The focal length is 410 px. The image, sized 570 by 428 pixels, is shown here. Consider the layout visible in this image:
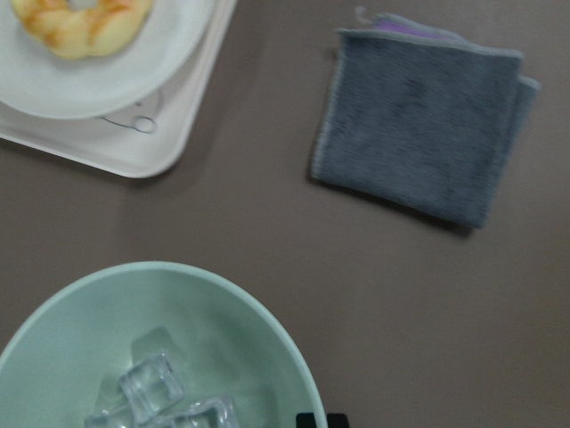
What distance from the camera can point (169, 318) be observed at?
183 mm

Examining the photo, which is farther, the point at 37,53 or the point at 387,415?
the point at 37,53

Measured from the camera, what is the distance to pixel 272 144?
295 millimetres

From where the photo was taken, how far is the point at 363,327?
277 millimetres

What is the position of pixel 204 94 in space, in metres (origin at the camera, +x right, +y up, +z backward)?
(-0.059, 0.086, -0.299)

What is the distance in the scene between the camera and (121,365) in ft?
0.60

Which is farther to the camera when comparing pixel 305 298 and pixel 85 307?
pixel 305 298

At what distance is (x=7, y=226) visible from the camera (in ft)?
1.00

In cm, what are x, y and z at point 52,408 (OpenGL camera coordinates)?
(-9.7, -8.1, -17.0)

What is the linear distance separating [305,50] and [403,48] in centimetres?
6.9

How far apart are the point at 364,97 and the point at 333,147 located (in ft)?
0.13

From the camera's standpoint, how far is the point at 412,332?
0.28m

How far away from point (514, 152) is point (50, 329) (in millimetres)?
287

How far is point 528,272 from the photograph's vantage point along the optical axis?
10.80 inches

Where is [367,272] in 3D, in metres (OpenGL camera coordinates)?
(0.055, -0.041, -0.280)

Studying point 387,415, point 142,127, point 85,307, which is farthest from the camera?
point 142,127

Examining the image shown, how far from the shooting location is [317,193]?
28.8 centimetres

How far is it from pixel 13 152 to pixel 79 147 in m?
0.05

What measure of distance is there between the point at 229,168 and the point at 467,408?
0.743ft

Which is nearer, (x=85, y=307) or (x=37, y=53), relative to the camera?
(x=85, y=307)

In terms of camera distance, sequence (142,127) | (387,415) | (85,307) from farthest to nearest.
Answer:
(142,127)
(387,415)
(85,307)

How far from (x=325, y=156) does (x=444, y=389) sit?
17.3 cm

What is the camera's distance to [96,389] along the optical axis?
7.13 inches
